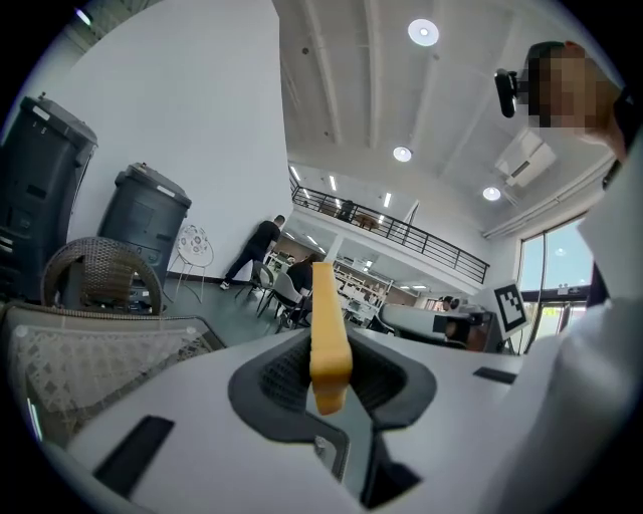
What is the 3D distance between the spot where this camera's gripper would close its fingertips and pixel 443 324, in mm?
137

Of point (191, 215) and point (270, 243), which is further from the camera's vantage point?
point (270, 243)

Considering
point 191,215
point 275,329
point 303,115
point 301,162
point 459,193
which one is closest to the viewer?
point 191,215

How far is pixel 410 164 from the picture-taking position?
15.824 feet

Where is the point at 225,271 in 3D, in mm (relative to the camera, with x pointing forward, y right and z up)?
(2304, -1657, -271)

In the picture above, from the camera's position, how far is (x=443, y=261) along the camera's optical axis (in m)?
4.286

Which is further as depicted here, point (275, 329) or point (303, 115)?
point (303, 115)

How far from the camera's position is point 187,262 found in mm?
1273

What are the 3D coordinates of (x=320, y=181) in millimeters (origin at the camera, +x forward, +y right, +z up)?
(7205, -114, 3781)

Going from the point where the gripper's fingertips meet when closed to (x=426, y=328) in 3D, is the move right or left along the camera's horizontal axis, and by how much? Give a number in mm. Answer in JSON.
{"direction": "right", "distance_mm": 111}

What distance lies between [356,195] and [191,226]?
6906 mm

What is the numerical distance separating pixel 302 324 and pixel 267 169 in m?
2.685

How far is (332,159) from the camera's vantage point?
5787mm

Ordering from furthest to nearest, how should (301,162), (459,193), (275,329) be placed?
1. (301,162)
2. (459,193)
3. (275,329)

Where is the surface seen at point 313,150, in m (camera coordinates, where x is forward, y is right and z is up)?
(5.992, -0.417, 4.759)

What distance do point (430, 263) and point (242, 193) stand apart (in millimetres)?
5040

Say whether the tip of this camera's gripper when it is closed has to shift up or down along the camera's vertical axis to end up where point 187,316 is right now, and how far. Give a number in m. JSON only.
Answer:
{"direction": "down", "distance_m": 0.158}

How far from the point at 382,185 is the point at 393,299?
544.3cm

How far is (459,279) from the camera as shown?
12.251ft

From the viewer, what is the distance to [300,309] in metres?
1.962

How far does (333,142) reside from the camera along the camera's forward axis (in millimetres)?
5627

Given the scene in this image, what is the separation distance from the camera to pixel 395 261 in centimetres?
489.9

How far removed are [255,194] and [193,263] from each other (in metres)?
1.454

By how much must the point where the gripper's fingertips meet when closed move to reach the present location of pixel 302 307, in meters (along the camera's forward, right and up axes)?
(1.836, -0.279, -0.643)

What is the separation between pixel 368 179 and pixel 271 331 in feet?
19.405

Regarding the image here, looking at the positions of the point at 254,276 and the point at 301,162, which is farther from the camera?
the point at 301,162

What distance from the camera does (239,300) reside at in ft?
7.047
